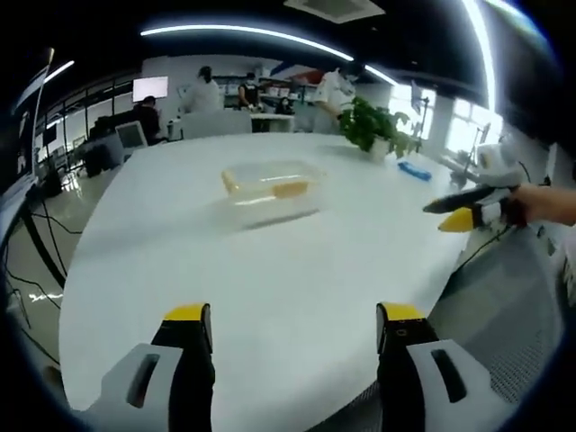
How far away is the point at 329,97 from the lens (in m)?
1.423

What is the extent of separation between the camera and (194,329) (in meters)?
0.072

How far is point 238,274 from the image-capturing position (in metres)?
0.226

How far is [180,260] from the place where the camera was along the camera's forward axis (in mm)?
228

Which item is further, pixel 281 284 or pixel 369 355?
pixel 281 284

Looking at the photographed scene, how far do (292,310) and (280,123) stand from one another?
3.671 m

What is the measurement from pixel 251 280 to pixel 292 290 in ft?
0.172

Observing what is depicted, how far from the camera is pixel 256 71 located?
405.8cm

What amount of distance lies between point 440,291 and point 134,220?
56.2 centimetres

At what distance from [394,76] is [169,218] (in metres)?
6.116

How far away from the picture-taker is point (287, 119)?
3123 mm

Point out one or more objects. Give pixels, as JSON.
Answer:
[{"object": "clear box", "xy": [268, 186]}]

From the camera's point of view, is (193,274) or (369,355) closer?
(369,355)

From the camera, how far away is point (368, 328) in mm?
176

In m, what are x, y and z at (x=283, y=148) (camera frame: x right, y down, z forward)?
(-0.044, -0.294, 0.805)

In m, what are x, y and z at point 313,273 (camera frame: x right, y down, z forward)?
(0.026, 0.076, 0.245)

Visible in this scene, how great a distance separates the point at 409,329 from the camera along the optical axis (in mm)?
69

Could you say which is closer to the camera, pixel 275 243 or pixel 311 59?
pixel 275 243
